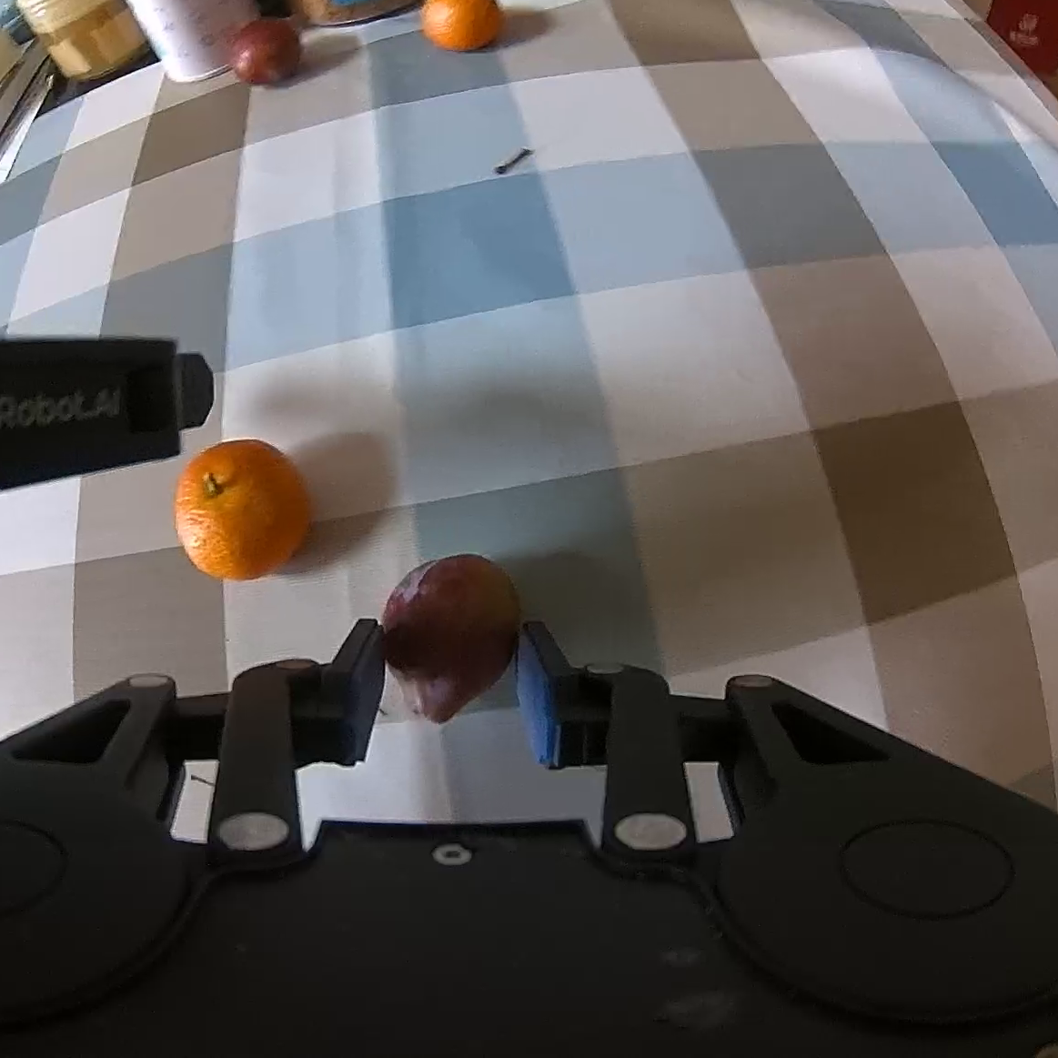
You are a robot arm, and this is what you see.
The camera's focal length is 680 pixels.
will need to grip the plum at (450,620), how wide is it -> 3.1 cm.
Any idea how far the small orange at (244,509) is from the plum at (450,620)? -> 7.8 cm.
